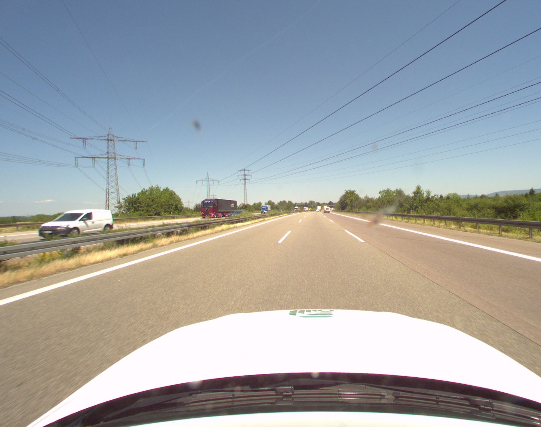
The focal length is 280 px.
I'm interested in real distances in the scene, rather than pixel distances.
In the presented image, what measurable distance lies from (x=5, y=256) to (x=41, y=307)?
12.7ft

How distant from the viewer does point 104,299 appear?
5360mm

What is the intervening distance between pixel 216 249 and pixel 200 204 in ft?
239

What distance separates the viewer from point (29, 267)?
8522 millimetres

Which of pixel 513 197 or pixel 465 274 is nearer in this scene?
pixel 465 274

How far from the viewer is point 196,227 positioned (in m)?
19.2

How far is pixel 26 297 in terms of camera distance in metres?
5.69

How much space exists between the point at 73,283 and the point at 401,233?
14.3m

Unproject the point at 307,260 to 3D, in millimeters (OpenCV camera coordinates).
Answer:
(1112, 1340, 7924)

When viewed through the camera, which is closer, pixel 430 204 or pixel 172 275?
pixel 172 275

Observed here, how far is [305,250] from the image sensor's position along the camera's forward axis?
10065 mm

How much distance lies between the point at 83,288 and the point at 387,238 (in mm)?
11544

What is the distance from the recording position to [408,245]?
9930mm

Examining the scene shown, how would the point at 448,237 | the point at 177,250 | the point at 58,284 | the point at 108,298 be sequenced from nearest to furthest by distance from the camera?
the point at 108,298, the point at 58,284, the point at 177,250, the point at 448,237

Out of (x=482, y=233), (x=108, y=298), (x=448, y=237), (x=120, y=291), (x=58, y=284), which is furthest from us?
(x=482, y=233)

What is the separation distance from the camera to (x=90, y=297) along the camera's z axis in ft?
18.1

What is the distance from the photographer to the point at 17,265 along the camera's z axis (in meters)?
8.14

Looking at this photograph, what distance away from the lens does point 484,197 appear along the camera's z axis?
893 inches

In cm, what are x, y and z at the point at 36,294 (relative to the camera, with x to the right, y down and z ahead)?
(-440, 152, 599)

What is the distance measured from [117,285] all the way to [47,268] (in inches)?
130

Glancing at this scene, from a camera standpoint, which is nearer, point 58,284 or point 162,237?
point 58,284

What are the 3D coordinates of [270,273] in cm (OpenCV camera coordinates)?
(5, 139, 657)

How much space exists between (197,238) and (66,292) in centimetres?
1050
